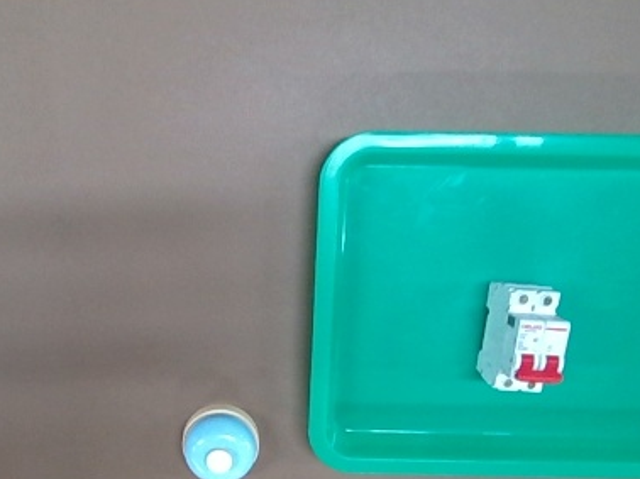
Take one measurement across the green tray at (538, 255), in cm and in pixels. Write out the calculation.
Real span ≈ 26.3 cm
Opposite edges: (535, 475), (541, 136)
Span in pixels = √((541 - 535)² + (475 - 136)²) = 339 px
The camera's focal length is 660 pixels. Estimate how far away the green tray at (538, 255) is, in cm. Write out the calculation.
Depth = focal length · real span / span in pixels = 660 · 26.3 / 339 = 51.2 cm
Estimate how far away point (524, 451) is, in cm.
53.2
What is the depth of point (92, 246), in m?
0.518
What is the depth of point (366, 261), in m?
0.512
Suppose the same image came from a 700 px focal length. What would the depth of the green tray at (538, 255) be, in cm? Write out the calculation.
Depth = focal length · real span / span in pixels = 700 · 26.3 / 339 = 54.3 cm
